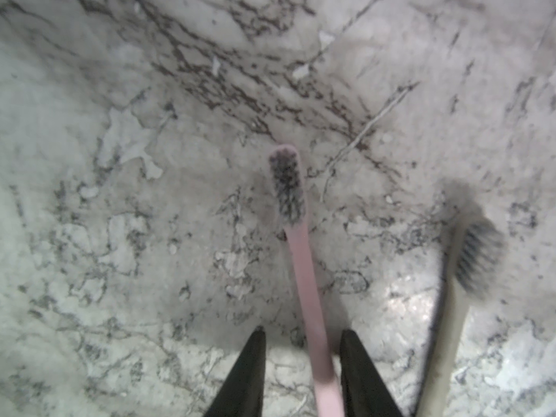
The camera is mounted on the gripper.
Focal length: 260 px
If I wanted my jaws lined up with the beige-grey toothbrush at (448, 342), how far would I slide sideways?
Right 50 millimeters.
